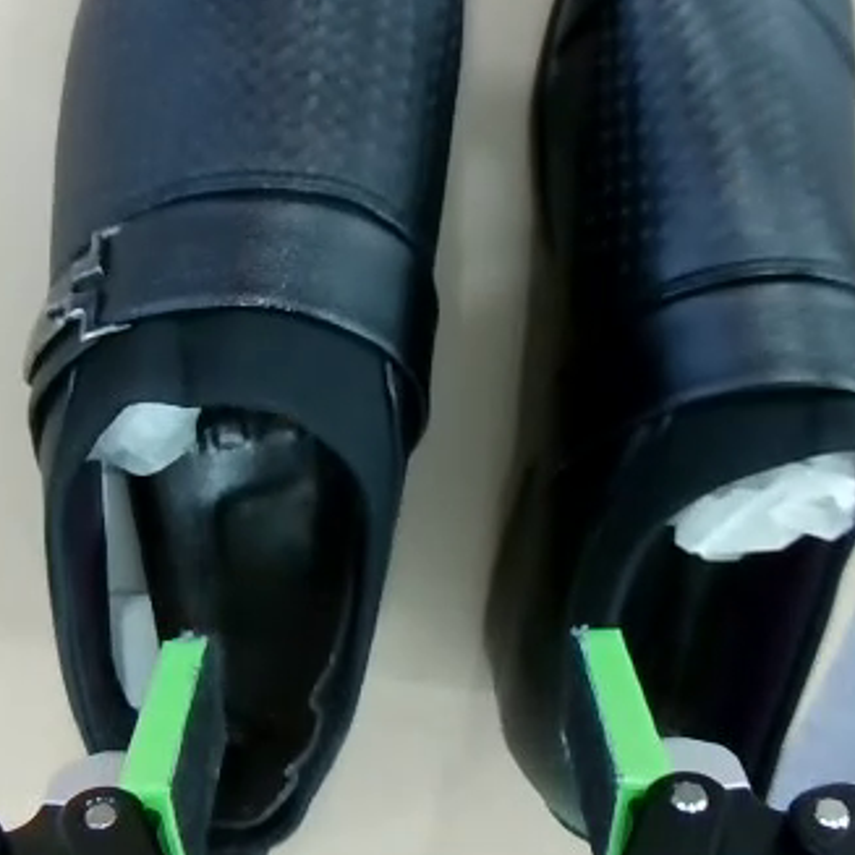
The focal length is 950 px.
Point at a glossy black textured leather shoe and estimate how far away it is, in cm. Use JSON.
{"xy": [234, 338], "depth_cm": 14.9}
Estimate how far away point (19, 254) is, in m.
0.233
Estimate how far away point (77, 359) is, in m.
0.163
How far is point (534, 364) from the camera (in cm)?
25.6
